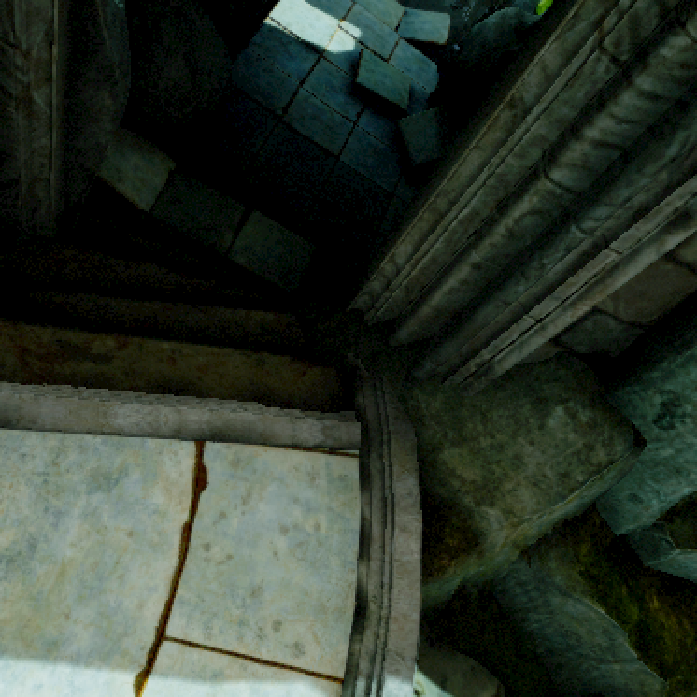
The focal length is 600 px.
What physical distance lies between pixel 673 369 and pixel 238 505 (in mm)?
2964

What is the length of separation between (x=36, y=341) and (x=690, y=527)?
524 cm

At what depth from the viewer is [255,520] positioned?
4090 mm

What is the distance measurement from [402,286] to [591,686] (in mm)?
3954

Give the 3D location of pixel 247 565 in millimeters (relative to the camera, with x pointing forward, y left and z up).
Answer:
(3906, 680, -1488)

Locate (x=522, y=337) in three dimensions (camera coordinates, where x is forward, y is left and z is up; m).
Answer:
(4.08, -1.19, 0.05)

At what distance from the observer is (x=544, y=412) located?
431 cm

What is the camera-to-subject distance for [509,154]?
145 inches

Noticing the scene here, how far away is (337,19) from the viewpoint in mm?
9350

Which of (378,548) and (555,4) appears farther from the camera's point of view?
(378,548)

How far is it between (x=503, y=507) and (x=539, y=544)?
69 cm

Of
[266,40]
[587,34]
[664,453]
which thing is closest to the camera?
[587,34]

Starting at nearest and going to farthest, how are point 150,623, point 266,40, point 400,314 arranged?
point 150,623
point 400,314
point 266,40

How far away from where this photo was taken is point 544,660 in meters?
5.15

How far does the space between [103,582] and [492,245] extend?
3.21 meters

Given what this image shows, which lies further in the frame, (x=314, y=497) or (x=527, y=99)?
(x=314, y=497)

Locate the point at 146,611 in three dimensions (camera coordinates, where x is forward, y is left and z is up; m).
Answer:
(3.51, 1.24, -1.63)

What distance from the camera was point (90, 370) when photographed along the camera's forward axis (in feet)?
14.1

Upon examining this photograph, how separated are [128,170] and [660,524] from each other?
580 centimetres

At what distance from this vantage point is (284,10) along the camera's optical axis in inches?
349

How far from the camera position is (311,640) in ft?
12.5

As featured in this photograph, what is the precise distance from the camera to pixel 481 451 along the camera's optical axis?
4568mm

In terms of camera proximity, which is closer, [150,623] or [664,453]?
[150,623]
